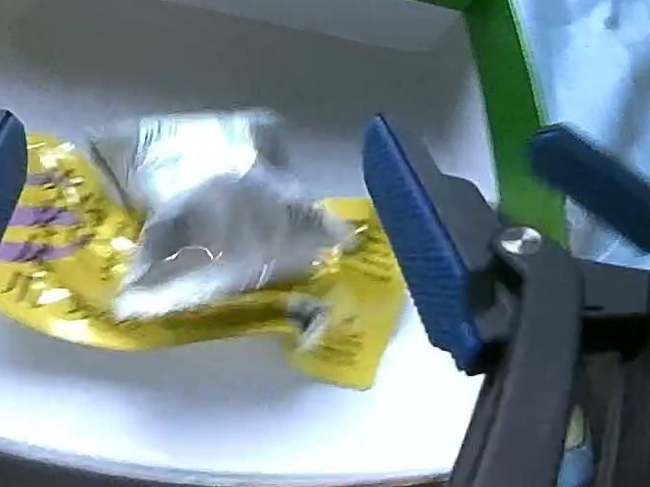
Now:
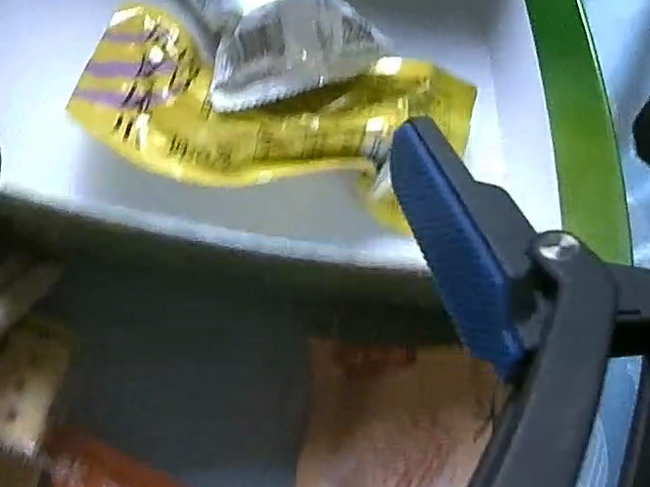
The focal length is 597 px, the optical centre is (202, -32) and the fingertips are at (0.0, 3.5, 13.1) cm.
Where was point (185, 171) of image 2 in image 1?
[88, 334]
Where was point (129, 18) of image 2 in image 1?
[30, 152]
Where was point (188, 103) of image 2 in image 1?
[91, 260]
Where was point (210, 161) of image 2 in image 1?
[115, 324]
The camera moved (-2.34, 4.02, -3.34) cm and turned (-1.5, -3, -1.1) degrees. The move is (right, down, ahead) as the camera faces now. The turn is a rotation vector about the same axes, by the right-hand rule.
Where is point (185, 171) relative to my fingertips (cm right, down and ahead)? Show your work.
In image 1: (88, 334)
Lens distortion: too large to triangulate
Estimated depth ≈ 19.6 cm
Right of the camera ≈ -0.6 cm
Down from the camera ≈ 6.9 cm
Offset = (right, down, depth) − fingertips = (-0.6, 6.9, 19.6) − (0.0, 3.5, 13.1) = (-0.6, 3.4, 6.5) cm
Between the fingers? no
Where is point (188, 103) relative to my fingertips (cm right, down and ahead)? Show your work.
In image 1: (91, 260)
Lens distortion: too large to triangulate
Estimated depth ≈ 21.1 cm
Right of the camera = (x − centre x) × depth / focal length = (188 − 202) × 21.1 / 597 = -0.5 cm
Down from the camera = (y − centre y) × depth / focal length = (103 − (-32)) × 21.1 / 597 = 4.8 cm
Offset = (right, down, depth) − fingertips = (-0.5, 4.8, 21.1) − (0.0, 3.5, 13.1) = (-0.5, 1.3, 8.0) cm
Between the fingers? no
